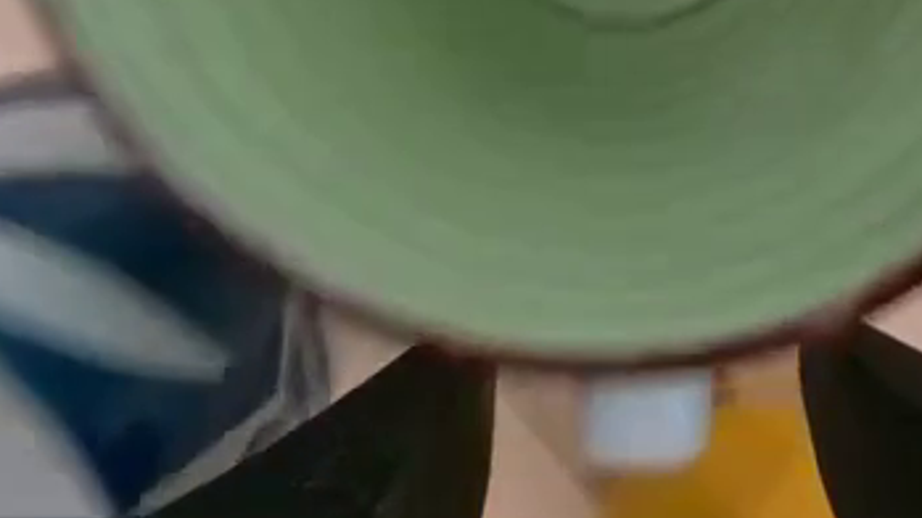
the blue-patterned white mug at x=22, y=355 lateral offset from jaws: 6 cm to the left.
